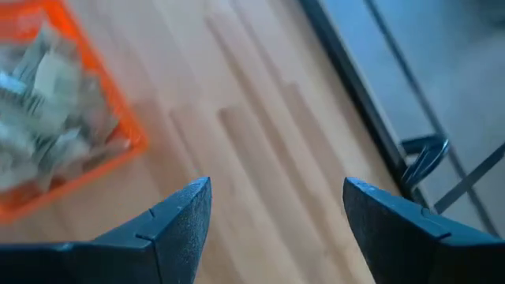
I'd like to know the vertical offset, gripper frame, from my fingers' line to the orange bin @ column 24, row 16. No need to be exact. Answer: Approximately 3 in up.
Which way, and how far, should the hand shift sideways to be centered on the orange bin? No need to be exact. Answer: 8 in left, more or less.
how much further forward from fingertips to the orange bin
No need to be exact. Answer: Close to 5 in.
